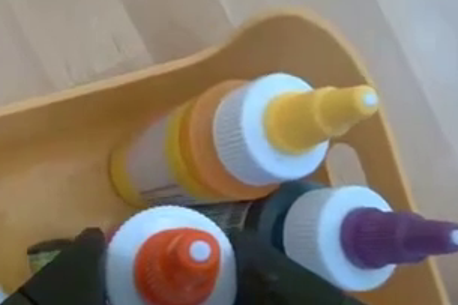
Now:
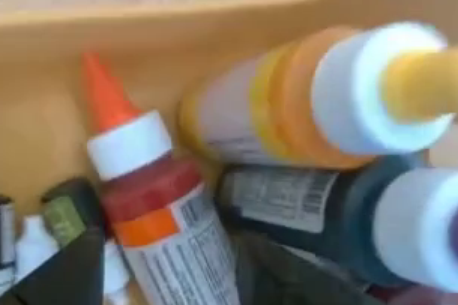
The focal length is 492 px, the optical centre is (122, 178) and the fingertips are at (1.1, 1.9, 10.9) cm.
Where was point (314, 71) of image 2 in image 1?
[212, 123]
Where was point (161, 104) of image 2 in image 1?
[94, 170]
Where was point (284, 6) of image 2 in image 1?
[180, 70]
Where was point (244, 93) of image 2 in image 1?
[160, 150]
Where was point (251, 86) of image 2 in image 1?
[164, 143]
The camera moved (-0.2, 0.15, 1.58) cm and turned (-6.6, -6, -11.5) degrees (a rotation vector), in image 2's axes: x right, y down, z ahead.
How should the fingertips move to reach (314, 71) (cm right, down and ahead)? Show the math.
In image 1: (212, 123)
Lens distortion: small
Without the rotation = (212, 123) rotated by (6.6, 6, 11.5) degrees = (284, 88)
Disparity in x = 284 - 314 = -30 px
Pixels from centre = 284 - 122 = 162 px
Depth = (focal length × move right - pixels from centre × move ahead) / disparity = (492 × (-0.2) - 162 × 1.58) / (-30) = (-98.4 - 255.96) / (-30) = -354.36 / (-30) = 11.8 cm
Right of the camera = (x - centre x) × depth / focal length = (314 - 122) × 11.8 / 492 = 4.6 cm
Down from the camera = (y - centre y) × depth / focal length = (71 - 178) × 11.8 / 492 = -2.6 cm
Offset = (right, down, depth) - fingertips = (4.6, -2.6, 11.8) - (1.1, 1.9, 10.9) = (3.5, -4.5, 0.9) cm
Between the fingers? no
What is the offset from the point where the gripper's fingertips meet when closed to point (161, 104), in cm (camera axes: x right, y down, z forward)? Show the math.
In image 1: (94, 170)
Lens distortion: small
Without the rotation = (94, 170) rotated by (6.6, 6, 11.5) degrees = (153, 113)
Disparity in y = 113 - 104 = 9 px, too small to triangulate
Depth ≈ 18.3 cm
Right of the camera = (x - centre x) × depth / focal length = (161 - 122) × 18.3 / 492 = 1.5 cm
Down from the camera = (y - centre y) × depth / focal length = (104 - 178) × 18.3 / 492 = -2.8 cm
Offset = (right, down, depth) - fingertips = (1.5, -2.8, 18.3) - (1.1, 1.9, 10.9) = (0.4, -4.7, 7.4) cm
Between the fingers? no
